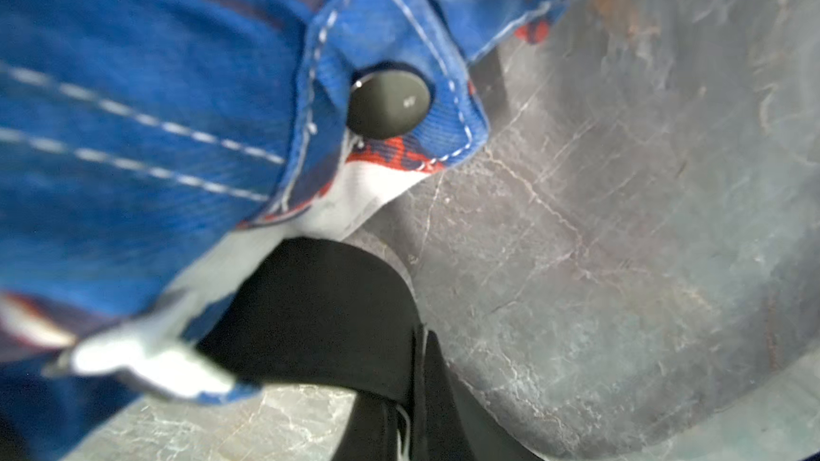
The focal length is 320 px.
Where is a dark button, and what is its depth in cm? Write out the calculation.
Location: (388, 104)
Edges: (388, 139), (390, 68)
Size in pixels = sqrt((390 - 388)**2 + (139 - 68)**2) = 71 px
Actual size ~ 1.5 cm
Depth = focal length * actual size / size in pixels = 320 * 1.5 / 71 = 6.8 cm
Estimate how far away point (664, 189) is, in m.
0.10
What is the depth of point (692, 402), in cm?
15.5
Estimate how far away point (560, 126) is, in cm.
9.0
